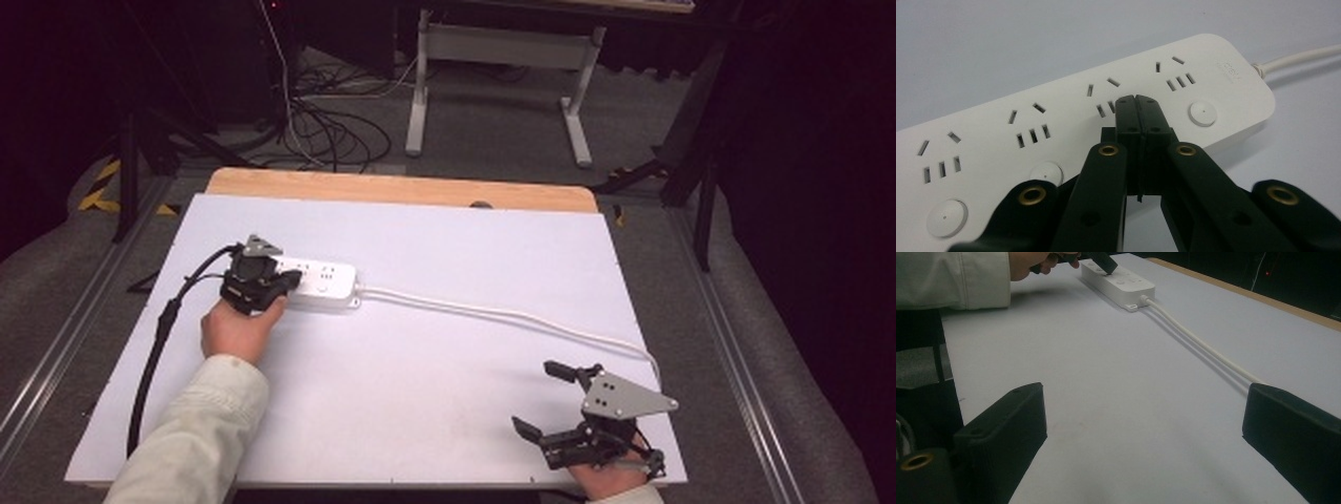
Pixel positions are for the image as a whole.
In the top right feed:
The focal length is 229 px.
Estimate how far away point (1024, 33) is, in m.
0.190
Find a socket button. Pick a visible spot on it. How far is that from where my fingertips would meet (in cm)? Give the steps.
Where the fingertips would meet: at (1128, 116), depth ≈ 10.8 cm
Socket button: at (1203, 114), depth ≈ 12.2 cm
Forward = object depth − fingertip depth = 12.2 − 10.8 = 1.4 cm
Right of the fingertips ≈ 4.0 cm
Down from the fingertips ≈ -0.2 cm
Straight-line distance = √(forward² + right² + down²) = √(1.4² + 4.0² + (-0.2)²) = 4.2 cm
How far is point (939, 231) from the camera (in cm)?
9.1
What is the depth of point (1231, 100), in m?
0.128
